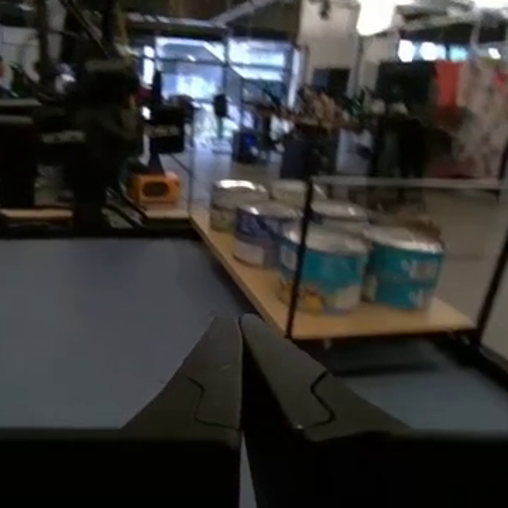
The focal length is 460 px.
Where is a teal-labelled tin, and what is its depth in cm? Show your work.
Location: (407, 253)
Endpoints: (372, 253), (444, 256)
Span in pixels = √((444 − 372)² + (256 − 253)²) = 72 px
Actual span ≈ 6.6 cm
Distance from the camera = focal length × actual span / span in pixels = 460 × 6.6 / 72 = 42.2 cm
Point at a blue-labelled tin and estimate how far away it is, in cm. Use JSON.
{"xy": [332, 277], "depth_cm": 41.8}
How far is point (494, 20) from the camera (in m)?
4.051
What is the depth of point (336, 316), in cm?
42.6
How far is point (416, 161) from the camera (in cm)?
437.2
